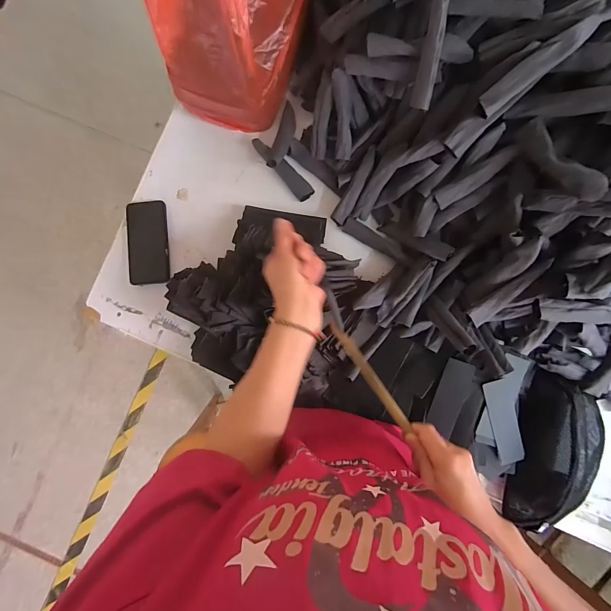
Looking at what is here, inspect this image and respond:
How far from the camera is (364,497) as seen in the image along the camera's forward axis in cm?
28.6

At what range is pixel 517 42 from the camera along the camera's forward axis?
454 mm

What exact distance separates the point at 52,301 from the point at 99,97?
3.329 ft

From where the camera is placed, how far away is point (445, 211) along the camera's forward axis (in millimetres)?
580

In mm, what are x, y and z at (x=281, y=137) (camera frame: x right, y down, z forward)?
(-47, -328, 656)

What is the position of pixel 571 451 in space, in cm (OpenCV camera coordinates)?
(45.4, 24.9, 57.5)

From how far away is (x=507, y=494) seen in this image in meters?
0.631

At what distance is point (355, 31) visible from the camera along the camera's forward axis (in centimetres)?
56.4

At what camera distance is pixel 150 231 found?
2.213ft

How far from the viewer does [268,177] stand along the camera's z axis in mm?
681

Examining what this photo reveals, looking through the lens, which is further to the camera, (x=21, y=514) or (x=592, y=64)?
(x=21, y=514)

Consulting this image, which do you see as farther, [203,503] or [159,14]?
[159,14]

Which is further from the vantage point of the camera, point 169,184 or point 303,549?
point 169,184

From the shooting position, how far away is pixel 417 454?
40.3 cm

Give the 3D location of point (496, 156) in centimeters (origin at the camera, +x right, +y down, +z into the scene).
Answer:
(29.2, -22.7, 51.5)

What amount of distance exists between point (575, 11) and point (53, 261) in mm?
1777

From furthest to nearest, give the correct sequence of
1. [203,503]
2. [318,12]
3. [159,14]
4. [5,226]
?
[5,226] → [318,12] → [159,14] → [203,503]

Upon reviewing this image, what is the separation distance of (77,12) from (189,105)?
4.768 ft

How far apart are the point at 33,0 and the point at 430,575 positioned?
7.677 feet

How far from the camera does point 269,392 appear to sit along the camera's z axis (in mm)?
396

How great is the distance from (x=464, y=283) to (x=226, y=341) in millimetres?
443

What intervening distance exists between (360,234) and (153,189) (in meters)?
0.430

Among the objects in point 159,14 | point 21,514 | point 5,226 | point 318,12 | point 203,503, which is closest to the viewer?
point 203,503
